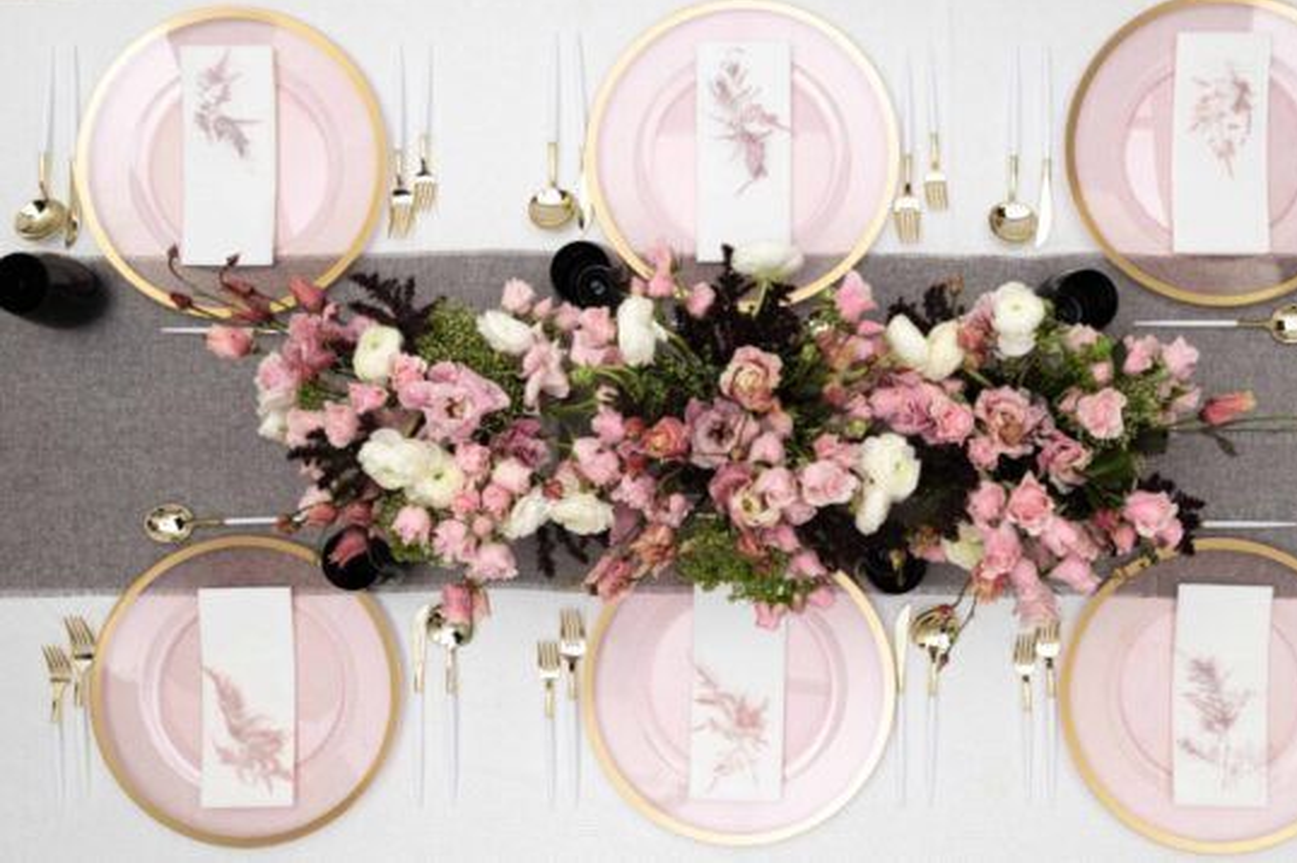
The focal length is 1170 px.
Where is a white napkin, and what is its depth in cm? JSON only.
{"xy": [1221, 695], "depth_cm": 126.3}
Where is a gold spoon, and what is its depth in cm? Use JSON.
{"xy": [1276, 324], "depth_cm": 126.2}
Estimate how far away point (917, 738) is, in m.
1.29
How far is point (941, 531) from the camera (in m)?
1.04
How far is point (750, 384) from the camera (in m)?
0.92
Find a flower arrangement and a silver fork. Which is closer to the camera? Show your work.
Flower arrangement: pixel (738, 432), depth ~ 95.1 cm
Silver fork: pixel (1025, 705), depth ~ 128.2 cm
Depths: 95.1 < 128.2
Answer: flower arrangement
